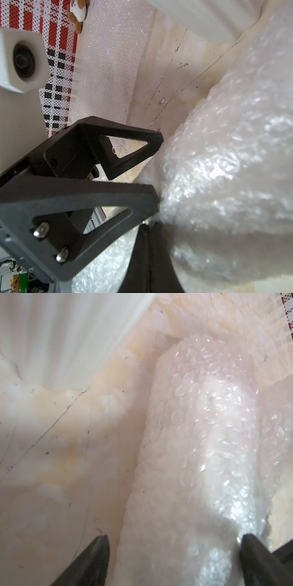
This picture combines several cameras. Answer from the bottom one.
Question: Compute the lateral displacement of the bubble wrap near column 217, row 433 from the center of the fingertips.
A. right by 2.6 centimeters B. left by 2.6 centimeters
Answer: A.

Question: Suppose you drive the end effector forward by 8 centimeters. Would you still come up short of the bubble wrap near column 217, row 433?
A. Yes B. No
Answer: B.

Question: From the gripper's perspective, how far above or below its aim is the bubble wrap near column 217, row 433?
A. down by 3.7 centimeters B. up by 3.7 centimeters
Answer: B.

